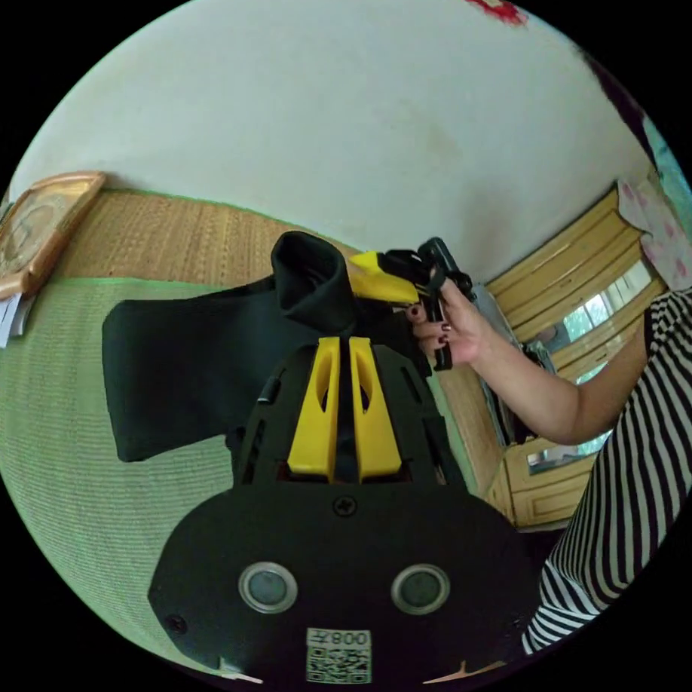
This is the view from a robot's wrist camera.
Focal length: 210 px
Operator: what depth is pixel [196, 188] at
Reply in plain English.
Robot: It's roughly 40.2cm from the lens.
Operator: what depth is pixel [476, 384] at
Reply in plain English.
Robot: It's roughly 103.2cm from the lens.
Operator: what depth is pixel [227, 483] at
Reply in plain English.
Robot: It's roughly 25.4cm from the lens.
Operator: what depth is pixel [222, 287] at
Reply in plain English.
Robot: It's roughly 39.4cm from the lens.
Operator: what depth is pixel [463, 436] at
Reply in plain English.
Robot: It's roughly 71.1cm from the lens.
